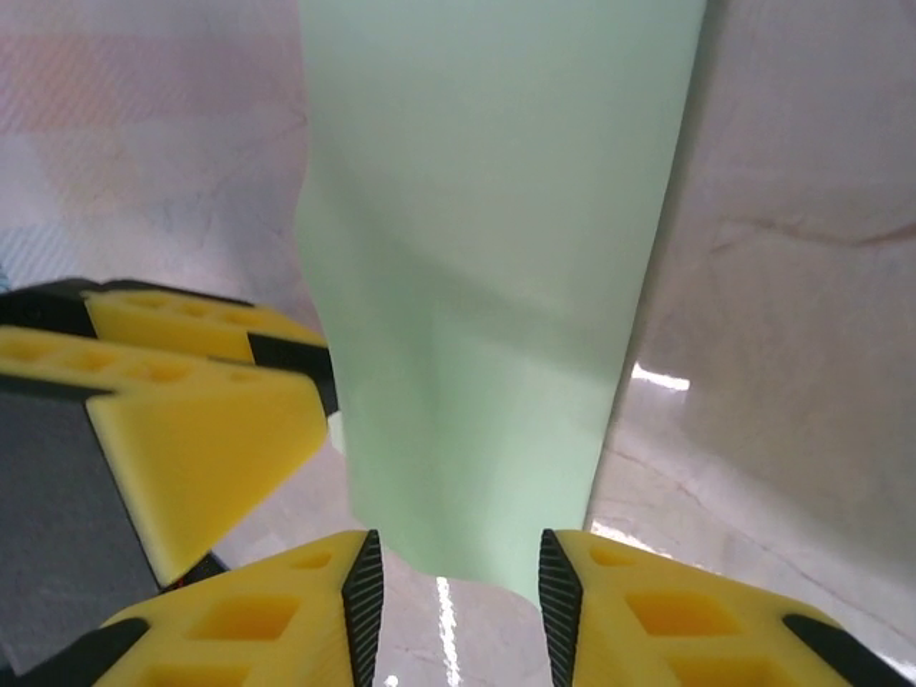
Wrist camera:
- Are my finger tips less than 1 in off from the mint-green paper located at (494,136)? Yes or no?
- no
